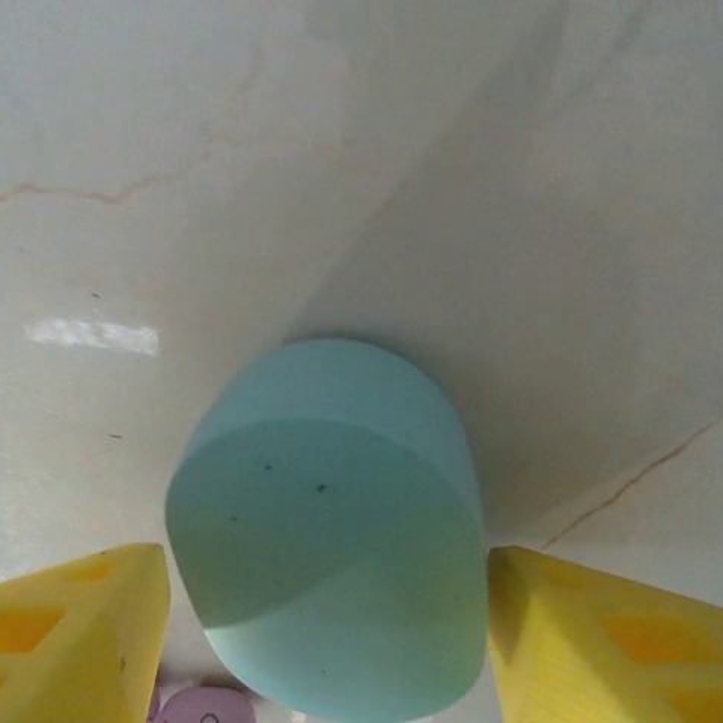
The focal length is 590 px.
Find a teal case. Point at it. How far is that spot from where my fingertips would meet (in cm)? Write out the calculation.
Where the fingertips would meet: at (326, 573), depth ≈ 9.4 cm
Teal case: at (329, 588), depth ≈ 7.7 cm
Ahead = object depth - fingertip depth = 7.7 - 9.4 = -1.7 cm
Right of the fingertips ≈ 0.0 cm
Down from the fingertips ≈ -0.4 cm
Straight-line distance = sqrt(ahead^2 + right^2 + down^2) = sqrt((-1.7)^2 + 0.0^2 + (-0.4)^2) = 1.7 cm
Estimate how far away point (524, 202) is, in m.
0.072
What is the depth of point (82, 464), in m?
0.105
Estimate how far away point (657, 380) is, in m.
0.081
